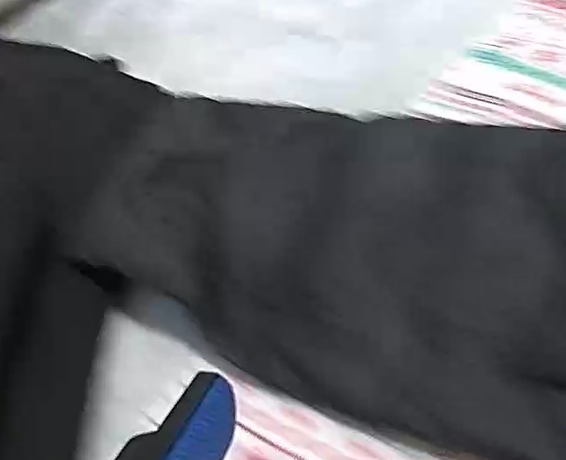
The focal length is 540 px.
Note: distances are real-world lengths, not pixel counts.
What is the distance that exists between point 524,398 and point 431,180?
10.3cm

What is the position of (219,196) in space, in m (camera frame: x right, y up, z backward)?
(-0.028, 0.014, -0.231)

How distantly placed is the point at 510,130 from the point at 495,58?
102 mm

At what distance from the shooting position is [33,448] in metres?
0.176

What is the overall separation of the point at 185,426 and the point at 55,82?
0.229 metres

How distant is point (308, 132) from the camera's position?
0.843 ft

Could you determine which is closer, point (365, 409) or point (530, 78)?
point (365, 409)

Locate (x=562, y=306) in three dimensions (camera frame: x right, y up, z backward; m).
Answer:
(0.100, -0.028, -0.178)

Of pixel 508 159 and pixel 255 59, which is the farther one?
pixel 255 59

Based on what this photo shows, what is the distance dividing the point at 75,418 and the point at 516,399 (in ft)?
0.534

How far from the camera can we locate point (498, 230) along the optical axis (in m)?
0.205

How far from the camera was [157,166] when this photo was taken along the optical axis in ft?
0.784

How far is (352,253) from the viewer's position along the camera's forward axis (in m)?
0.213

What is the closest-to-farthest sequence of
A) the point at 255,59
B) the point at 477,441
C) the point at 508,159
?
the point at 477,441, the point at 508,159, the point at 255,59

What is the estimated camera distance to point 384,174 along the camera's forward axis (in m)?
0.234

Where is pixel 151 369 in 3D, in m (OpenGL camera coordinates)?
(-0.055, -0.054, -0.210)

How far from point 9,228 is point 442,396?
17.5 cm

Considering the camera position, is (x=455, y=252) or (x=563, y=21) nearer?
(x=455, y=252)

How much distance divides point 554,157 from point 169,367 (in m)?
0.186

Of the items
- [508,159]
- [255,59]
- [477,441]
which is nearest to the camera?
[477,441]

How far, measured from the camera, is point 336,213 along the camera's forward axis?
0.740 feet

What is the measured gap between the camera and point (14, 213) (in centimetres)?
20.2

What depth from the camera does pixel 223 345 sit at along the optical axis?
20.0 centimetres
